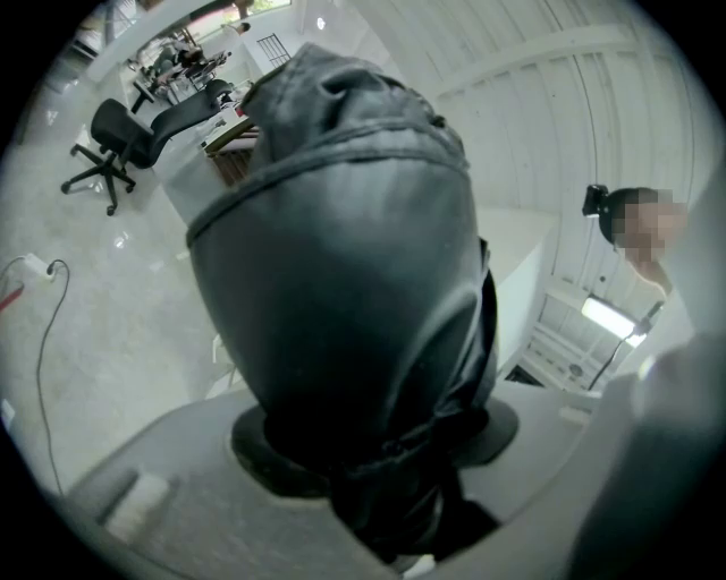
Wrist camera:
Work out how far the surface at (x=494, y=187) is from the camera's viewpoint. 55.4 in
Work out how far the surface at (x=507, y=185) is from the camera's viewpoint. 50.1 in
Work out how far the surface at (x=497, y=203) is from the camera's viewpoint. 58.2 in
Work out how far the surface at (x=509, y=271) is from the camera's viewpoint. 35.0 in
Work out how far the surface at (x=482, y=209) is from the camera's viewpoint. 63.2 in
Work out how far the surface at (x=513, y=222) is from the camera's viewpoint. 48.1 in
